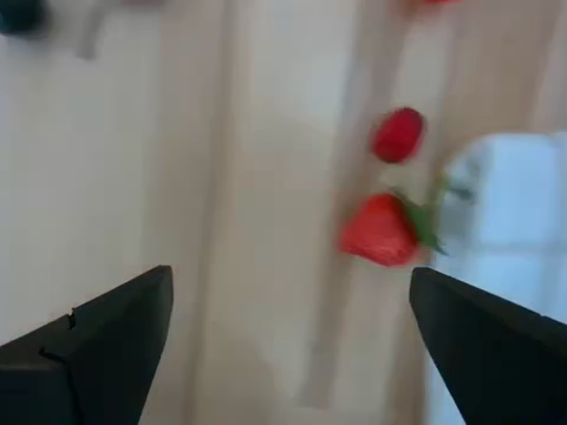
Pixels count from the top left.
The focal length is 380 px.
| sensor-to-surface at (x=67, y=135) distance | 6.7 in |
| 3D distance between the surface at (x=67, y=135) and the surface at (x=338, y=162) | 5.0 in |
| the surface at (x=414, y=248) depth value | 6.8 in |
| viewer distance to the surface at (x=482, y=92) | 7.1 in |
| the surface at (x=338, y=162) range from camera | 7.2 in |
